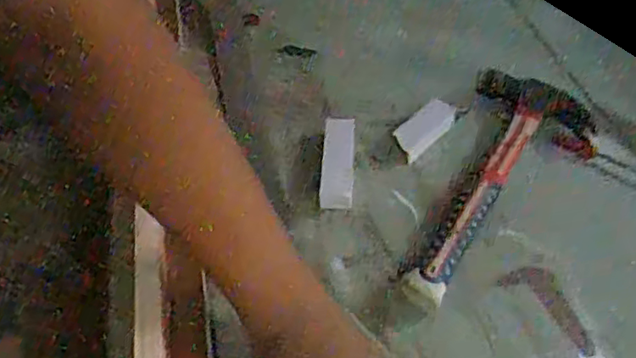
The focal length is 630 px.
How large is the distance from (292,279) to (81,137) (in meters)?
0.169

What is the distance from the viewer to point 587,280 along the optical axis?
478 mm

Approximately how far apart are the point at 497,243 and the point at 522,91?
0.514 feet

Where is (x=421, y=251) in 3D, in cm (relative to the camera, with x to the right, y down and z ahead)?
(7.7, 5.4, 46.8)

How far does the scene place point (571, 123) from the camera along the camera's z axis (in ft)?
1.871

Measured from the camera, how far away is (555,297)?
1.540ft

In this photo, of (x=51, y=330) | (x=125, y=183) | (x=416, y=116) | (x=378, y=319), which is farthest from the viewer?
(x=416, y=116)

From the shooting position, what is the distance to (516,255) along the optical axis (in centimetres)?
49.0

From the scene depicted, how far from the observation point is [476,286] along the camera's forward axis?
46.6cm

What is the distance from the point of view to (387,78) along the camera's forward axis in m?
0.558

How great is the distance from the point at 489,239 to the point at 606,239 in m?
0.097

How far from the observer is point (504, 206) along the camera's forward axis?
51.3cm

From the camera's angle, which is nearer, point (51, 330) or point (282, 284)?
point (51, 330)

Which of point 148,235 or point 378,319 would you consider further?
point 378,319

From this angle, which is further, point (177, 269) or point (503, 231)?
point (503, 231)

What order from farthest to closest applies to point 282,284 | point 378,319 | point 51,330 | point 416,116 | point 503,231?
point 416,116, point 503,231, point 378,319, point 282,284, point 51,330

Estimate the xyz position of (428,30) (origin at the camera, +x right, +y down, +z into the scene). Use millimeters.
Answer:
(85, -115, 481)

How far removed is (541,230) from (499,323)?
10.2cm

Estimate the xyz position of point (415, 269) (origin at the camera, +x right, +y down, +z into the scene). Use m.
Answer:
(0.072, 0.067, 0.463)

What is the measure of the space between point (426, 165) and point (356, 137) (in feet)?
0.310

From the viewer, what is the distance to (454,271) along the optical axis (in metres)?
0.467

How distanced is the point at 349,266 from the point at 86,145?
24.5 cm

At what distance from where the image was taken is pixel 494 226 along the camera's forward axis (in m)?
0.500
